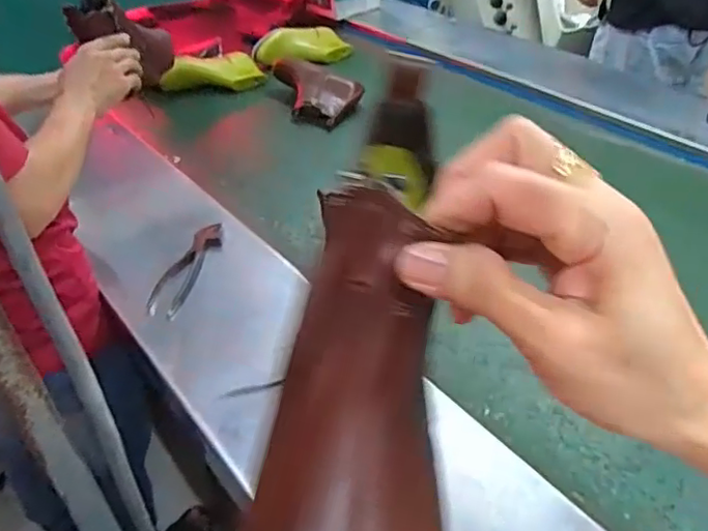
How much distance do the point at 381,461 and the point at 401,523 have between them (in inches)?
1.01

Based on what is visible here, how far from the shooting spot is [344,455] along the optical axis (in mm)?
247

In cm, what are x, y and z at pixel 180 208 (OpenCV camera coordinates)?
(-31.6, -10.5, 115.7)

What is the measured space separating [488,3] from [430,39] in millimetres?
220

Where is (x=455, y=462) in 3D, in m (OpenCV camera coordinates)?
(0.103, 0.198, 0.618)

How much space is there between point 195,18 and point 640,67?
1.373 meters

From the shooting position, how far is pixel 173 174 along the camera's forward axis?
118.8 cm

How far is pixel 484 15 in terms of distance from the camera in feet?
6.397

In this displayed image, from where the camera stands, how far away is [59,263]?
81.4 centimetres

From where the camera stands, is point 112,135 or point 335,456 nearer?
point 335,456

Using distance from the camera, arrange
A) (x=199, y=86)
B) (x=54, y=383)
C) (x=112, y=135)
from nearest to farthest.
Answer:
(x=54, y=383), (x=112, y=135), (x=199, y=86)

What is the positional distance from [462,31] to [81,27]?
4.230ft

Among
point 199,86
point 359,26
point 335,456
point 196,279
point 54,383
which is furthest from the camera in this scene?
point 359,26

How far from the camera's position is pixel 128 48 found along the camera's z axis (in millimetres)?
923

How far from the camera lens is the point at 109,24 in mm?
922

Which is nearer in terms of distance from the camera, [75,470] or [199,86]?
[75,470]

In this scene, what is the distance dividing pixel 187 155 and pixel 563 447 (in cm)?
114.5

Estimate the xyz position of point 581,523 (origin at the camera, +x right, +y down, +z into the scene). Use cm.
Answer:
(21.4, 24.3, 57.1)

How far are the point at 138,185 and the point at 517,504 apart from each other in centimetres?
90.3

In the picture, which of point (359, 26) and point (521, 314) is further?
point (359, 26)

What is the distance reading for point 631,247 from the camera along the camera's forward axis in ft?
0.632

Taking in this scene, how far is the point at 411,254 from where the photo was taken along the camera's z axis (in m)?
0.207

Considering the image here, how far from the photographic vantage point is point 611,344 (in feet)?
0.617
